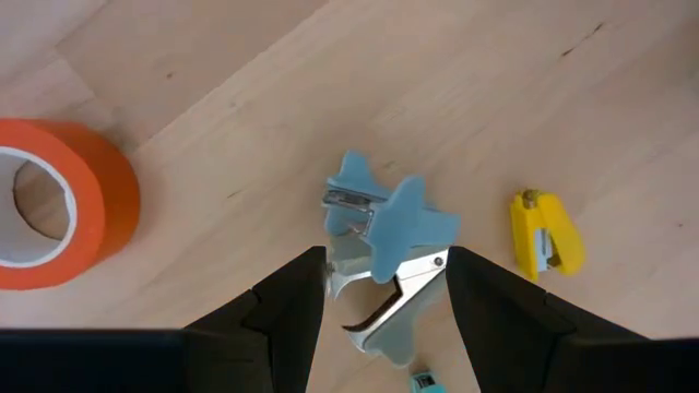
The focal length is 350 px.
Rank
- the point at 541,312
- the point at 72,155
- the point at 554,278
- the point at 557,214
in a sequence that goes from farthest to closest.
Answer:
the point at 554,278 → the point at 557,214 → the point at 72,155 → the point at 541,312

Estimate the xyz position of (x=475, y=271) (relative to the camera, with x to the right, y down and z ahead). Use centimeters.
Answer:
(3.0, 1.7, 8.6)

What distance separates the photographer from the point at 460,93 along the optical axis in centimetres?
15.2

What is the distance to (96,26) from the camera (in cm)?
13.5

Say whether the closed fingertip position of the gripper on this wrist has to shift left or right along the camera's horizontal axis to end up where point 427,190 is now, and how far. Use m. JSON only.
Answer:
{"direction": "right", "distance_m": 0.023}

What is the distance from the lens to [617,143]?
0.162 metres

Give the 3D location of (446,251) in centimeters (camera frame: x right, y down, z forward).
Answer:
(3.7, 2.1, 14.2)

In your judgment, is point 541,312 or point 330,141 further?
point 330,141

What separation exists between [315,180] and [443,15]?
8.7cm

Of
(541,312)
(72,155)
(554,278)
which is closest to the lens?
(541,312)

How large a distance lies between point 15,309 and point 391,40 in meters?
0.198

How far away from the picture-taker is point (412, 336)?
0.149 m

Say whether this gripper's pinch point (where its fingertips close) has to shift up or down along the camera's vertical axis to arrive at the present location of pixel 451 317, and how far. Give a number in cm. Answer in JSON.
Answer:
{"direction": "down", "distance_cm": 3.7}

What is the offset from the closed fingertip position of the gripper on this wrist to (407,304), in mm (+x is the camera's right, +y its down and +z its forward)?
(12, 23, 34)

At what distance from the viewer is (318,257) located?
0.314 ft

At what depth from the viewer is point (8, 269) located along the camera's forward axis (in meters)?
0.128

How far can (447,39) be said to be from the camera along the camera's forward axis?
5.81 inches

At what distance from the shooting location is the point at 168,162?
146 mm

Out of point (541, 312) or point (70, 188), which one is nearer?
point (541, 312)

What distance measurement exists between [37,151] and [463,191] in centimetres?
16.4

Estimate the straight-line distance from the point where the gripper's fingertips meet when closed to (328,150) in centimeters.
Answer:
6.2

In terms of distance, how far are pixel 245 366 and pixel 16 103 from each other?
0.159m

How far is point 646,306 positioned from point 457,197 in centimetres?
11.8

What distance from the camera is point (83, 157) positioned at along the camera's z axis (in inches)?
4.92

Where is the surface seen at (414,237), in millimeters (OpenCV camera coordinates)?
(23, 14, 133)

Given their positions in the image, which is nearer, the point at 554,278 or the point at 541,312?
the point at 541,312

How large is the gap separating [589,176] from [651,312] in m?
0.082
